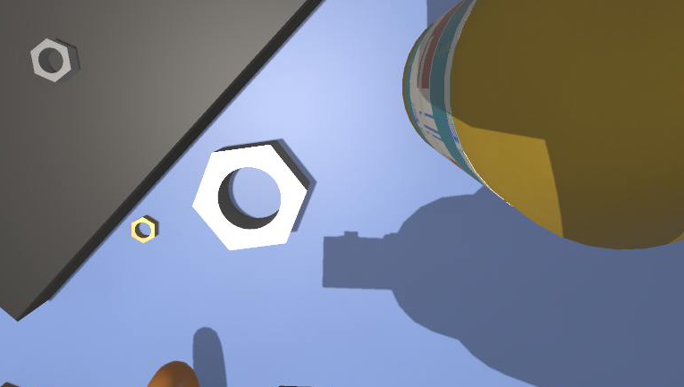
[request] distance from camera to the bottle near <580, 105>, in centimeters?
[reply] 8 cm.
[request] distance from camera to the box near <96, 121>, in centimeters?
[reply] 21 cm.
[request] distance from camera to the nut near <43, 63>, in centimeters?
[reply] 21 cm.
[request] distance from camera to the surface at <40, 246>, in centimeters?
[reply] 22 cm.
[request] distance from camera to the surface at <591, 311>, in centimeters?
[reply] 25 cm.
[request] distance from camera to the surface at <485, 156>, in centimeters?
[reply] 11 cm.
